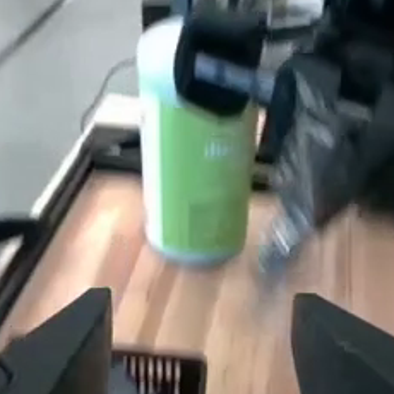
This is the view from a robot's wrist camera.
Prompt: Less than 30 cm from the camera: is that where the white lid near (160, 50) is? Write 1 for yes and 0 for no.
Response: 0

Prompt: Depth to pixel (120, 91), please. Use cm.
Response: Approximately 267.3 cm

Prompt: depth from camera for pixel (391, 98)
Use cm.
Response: Approximately 26.2 cm

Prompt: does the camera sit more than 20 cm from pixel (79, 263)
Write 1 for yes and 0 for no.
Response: 1

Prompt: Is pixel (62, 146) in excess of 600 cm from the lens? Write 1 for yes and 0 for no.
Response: 0

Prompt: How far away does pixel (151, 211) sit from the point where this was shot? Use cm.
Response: Approximately 54.3 cm

